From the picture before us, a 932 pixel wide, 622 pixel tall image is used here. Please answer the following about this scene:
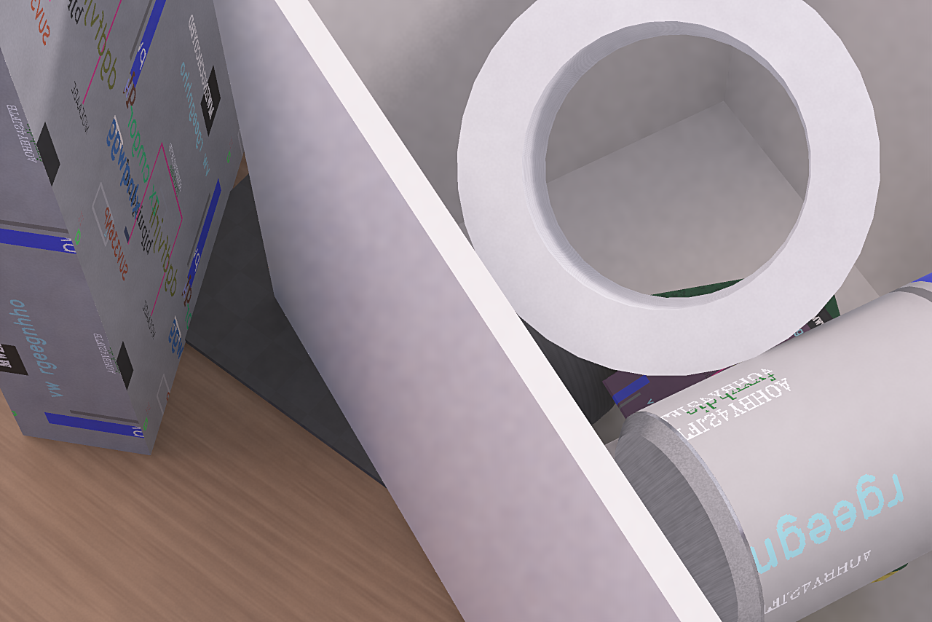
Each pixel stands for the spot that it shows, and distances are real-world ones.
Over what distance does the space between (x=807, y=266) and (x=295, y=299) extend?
0.22m

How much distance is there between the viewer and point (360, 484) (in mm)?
638

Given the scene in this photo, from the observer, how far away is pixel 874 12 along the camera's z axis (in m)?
0.58

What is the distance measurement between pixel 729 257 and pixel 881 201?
0.07 metres

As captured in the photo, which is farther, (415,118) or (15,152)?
(415,118)

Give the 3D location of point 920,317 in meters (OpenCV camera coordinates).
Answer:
(0.118, 0.002, 0.472)

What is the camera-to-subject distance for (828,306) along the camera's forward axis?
1.962 feet

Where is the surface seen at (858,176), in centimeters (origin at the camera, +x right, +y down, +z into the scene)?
(10.1, -3.5, 47.1)

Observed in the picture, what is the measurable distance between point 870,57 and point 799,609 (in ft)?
0.72

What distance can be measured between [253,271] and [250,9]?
0.657 feet

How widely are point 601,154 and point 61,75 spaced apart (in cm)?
25.8

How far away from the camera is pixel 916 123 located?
59.0 cm

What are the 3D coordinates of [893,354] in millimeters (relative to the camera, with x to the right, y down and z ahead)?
(109, 11, 463)

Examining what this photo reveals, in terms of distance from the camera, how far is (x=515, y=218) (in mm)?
488

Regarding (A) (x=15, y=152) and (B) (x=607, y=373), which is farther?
(B) (x=607, y=373)

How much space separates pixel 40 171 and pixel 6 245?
0.151 ft

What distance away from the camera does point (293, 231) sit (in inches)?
22.90

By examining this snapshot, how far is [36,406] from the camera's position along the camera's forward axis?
24.71 inches

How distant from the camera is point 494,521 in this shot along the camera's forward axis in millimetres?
497

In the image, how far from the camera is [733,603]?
44.9 centimetres
